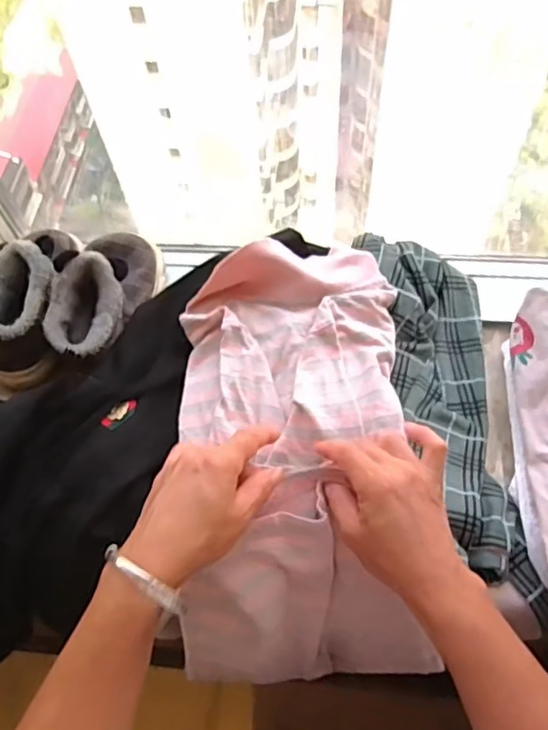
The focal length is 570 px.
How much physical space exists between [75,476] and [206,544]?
0.24 metres

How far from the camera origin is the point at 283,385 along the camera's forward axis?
0.56 meters

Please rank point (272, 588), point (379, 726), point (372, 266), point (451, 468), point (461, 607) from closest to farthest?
point (461, 607)
point (272, 588)
point (451, 468)
point (372, 266)
point (379, 726)

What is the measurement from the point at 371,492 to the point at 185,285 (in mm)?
361

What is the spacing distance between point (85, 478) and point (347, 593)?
274 millimetres

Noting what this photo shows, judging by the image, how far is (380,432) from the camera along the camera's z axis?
50.7cm

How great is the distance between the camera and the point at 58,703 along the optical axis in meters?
0.36

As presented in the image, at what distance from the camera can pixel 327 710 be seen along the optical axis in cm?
140.5

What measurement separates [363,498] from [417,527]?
0.04m

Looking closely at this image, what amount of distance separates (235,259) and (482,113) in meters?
0.47

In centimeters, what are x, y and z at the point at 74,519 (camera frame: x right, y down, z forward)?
(-19.3, 15.0, 55.6)

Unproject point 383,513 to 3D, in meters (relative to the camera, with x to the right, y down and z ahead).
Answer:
(0.078, 0.105, 0.406)

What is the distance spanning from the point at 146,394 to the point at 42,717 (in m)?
0.32

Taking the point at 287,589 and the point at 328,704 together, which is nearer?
the point at 287,589

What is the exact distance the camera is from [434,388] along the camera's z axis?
61.5cm

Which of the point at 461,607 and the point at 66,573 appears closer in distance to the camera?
the point at 461,607

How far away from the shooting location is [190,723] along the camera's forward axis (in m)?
1.35

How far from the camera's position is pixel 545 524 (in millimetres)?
516

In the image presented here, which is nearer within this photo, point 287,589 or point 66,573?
point 287,589

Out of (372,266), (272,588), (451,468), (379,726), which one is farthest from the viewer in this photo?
(379,726)

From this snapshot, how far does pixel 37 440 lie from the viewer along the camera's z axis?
1.900ft

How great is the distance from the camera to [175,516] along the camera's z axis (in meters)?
0.39

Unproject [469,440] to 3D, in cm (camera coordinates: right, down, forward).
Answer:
(19.9, 7.6, 58.3)
